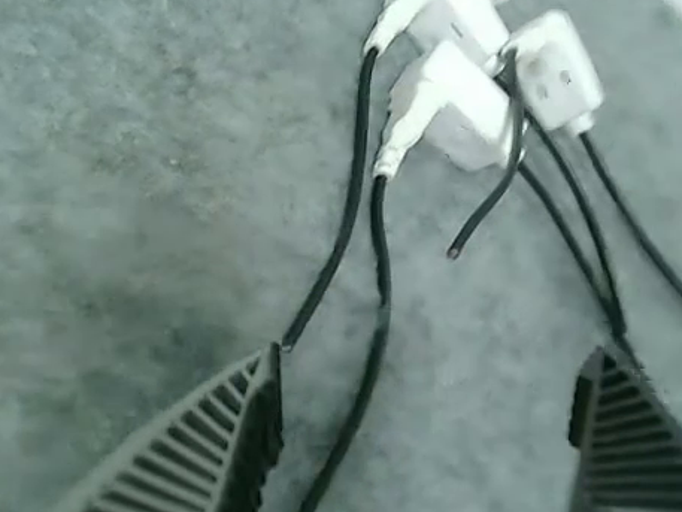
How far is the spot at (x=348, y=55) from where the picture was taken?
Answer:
26.5 cm
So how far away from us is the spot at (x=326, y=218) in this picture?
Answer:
22.8 cm
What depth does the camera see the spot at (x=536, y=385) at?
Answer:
25.8 cm
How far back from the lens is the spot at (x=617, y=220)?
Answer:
33.9 cm
